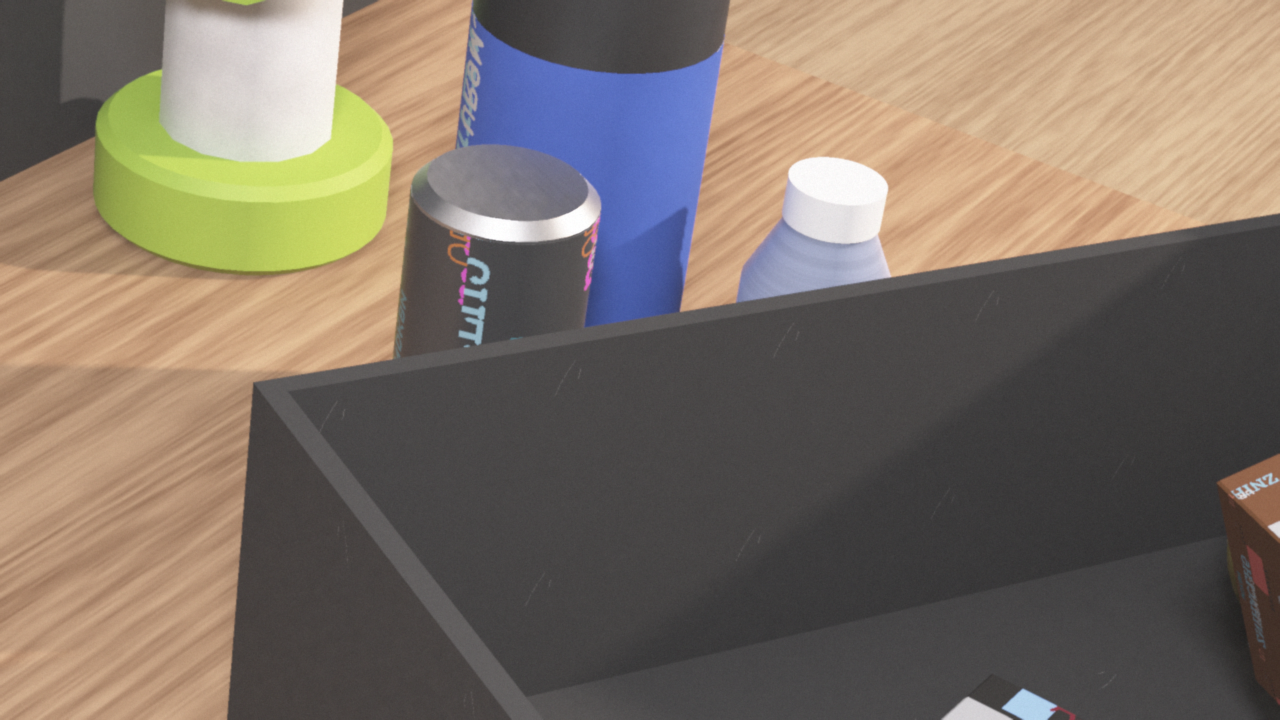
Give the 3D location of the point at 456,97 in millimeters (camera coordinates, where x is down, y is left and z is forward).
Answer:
(-104, 72, 1159)

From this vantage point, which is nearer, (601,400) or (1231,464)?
(601,400)

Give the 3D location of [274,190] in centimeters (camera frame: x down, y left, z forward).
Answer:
(-5.8, 12.5, 100.1)

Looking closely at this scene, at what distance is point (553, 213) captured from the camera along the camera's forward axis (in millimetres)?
800

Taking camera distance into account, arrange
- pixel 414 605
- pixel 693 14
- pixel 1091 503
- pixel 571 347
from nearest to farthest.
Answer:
pixel 414 605
pixel 571 347
pixel 693 14
pixel 1091 503

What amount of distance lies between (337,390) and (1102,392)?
0.261m

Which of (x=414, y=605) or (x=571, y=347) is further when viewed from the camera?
(x=571, y=347)

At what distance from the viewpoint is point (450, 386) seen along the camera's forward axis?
75.6cm

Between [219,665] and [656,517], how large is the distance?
13.1 centimetres

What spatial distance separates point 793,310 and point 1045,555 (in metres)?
0.156

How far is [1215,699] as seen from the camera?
2.864 ft

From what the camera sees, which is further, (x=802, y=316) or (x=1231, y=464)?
(x=1231, y=464)

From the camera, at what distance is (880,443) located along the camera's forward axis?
84.8cm

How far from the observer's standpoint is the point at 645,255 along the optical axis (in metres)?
0.882

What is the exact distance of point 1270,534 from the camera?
781mm

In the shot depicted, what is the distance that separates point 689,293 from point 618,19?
22.6cm

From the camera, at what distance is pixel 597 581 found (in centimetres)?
81.9

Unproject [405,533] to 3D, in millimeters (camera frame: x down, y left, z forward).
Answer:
(46, 62, 775)

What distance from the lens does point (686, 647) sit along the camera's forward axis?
2.794 ft

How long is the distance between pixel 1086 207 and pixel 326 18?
0.323 m

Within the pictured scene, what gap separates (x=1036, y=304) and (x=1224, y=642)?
0.428 feet

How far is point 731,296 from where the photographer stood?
41.36 inches

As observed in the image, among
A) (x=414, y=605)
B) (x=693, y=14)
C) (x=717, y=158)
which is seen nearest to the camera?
(x=414, y=605)
